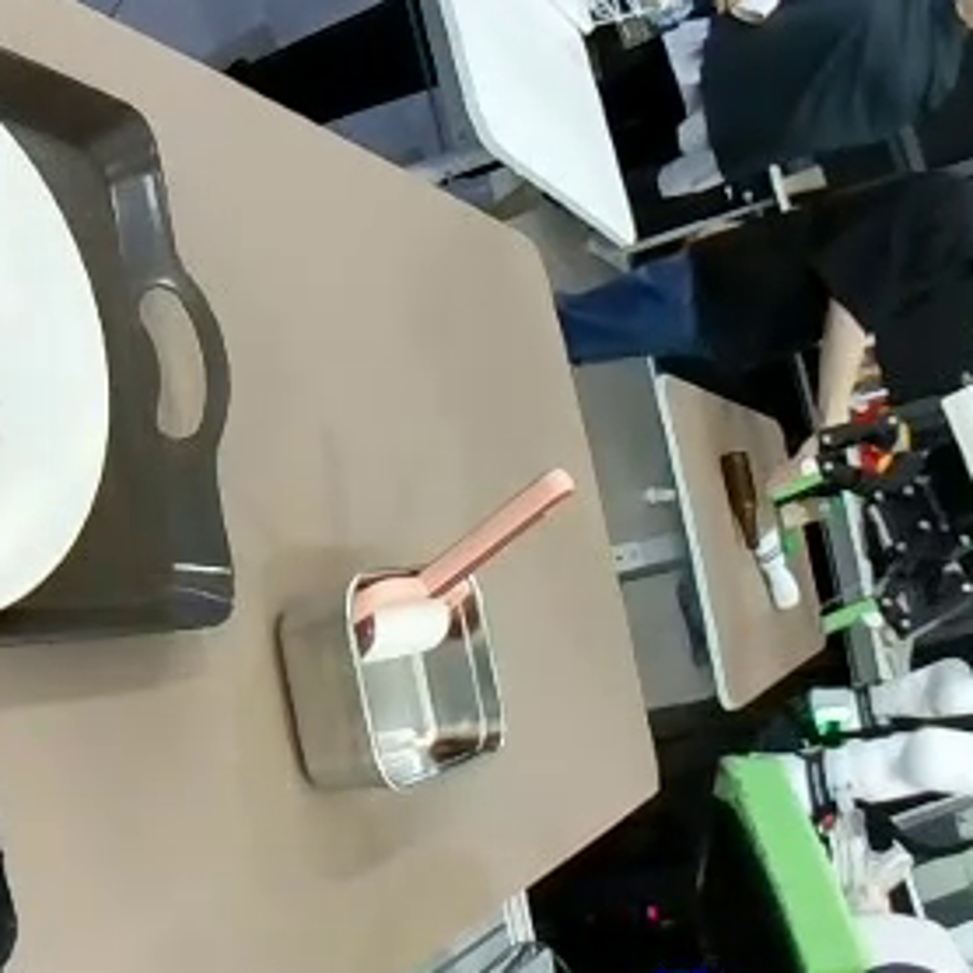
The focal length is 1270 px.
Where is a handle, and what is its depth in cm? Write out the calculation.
Location: (558, 484)
Opposite edges: (425, 589), (569, 473)
Size in the image = √((569 − 425)² + (589 − 473)²) = 185 px
Physical size ≈ 10.9 cm
Distance from the camera = focal length × physical size / size in the image = 1270 × 10.9 / 185 = 74.8 cm
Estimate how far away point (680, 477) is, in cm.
216.9
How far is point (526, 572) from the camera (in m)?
1.071
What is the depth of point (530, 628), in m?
1.047
